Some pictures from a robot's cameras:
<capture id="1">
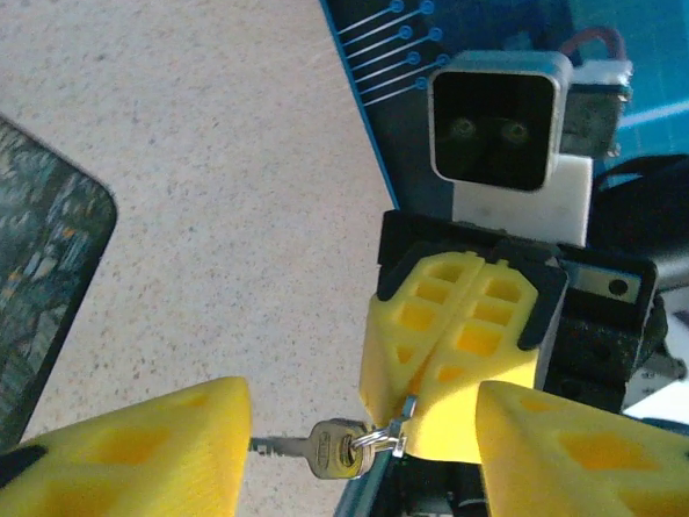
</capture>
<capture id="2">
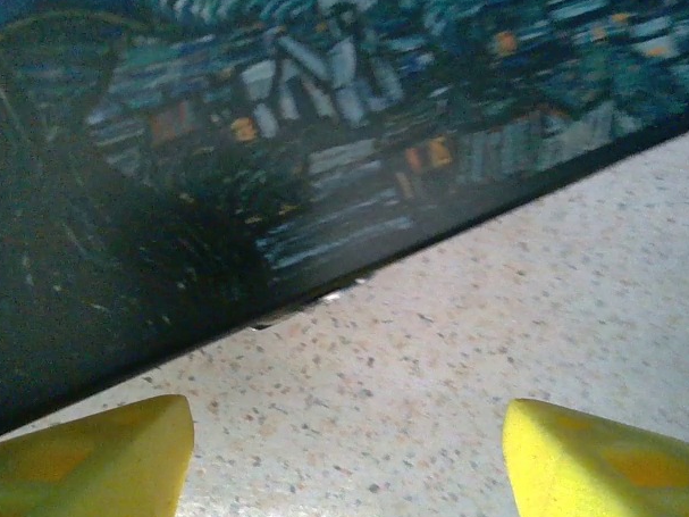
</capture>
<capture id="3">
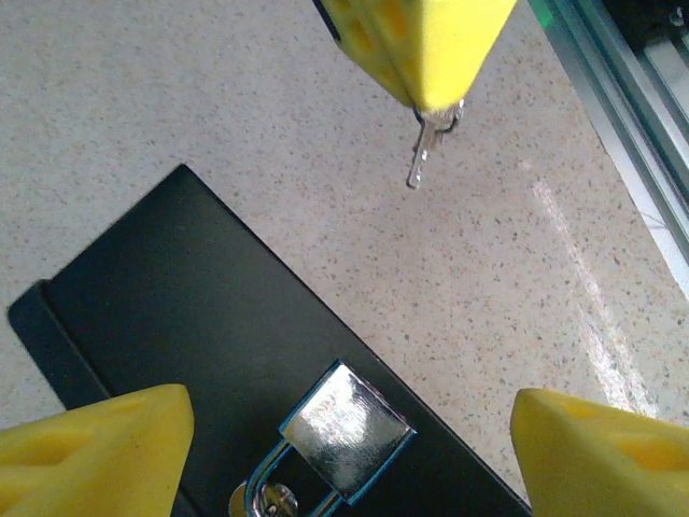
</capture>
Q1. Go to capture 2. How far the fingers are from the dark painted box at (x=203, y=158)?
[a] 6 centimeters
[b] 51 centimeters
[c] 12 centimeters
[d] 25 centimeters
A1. [a]

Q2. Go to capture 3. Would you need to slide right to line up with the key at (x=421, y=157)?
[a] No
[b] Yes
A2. [b]

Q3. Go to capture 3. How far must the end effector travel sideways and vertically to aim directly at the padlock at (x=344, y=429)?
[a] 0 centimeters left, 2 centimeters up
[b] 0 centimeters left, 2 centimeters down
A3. [b]

